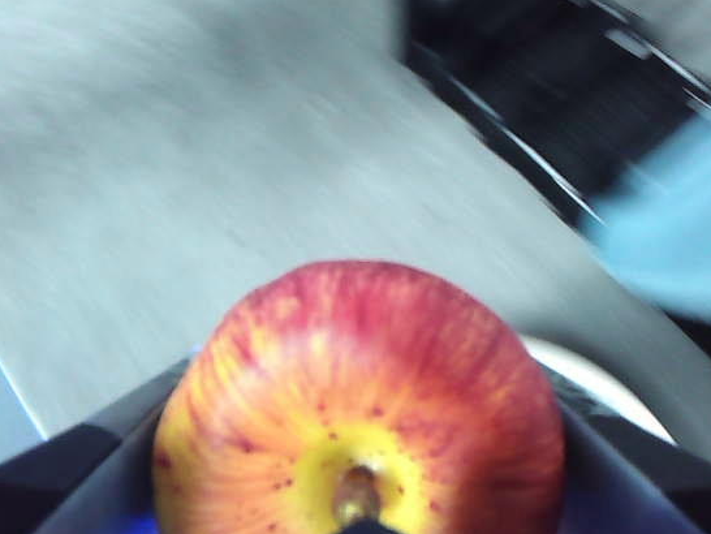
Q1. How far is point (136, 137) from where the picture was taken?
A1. 37.9 centimetres

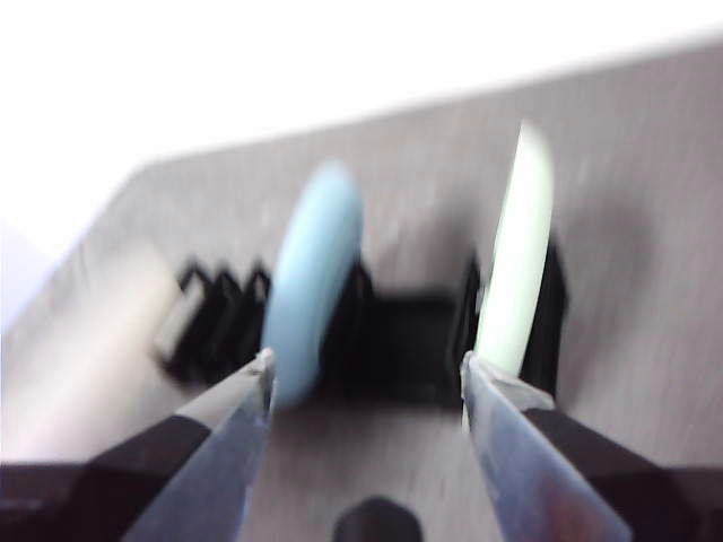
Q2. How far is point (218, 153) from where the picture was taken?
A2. 90.7 centimetres

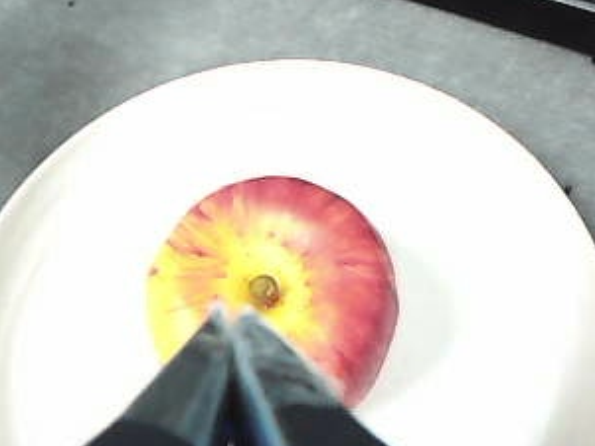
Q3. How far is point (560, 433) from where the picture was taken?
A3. 25.7 centimetres

